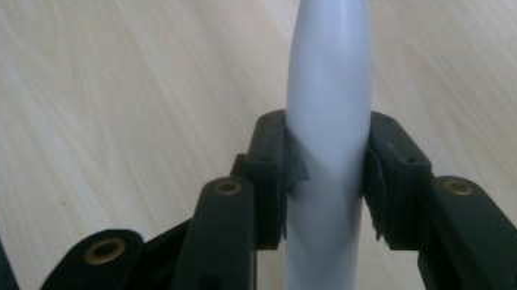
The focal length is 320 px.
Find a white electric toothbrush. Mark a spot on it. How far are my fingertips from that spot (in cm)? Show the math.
Where the fingertips would meet: pixel (318, 138), depth ≈ 11.2 cm
White electric toothbrush: pixel (330, 120), depth ≈ 8.6 cm
Forward = object depth − fingertip depth = 8.6 − 11.2 = -2.6 cm
Right of the fingertips ≈ 0.1 cm
Down from the fingertips ≈ -0.7 cm
Straight-line distance = √(forward² + right² + down²) = √((-2.6)² + 0.1² + (-0.7)²) = 2.7 cm
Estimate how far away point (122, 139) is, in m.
0.184
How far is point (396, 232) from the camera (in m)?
0.077
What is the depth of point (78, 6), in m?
0.200
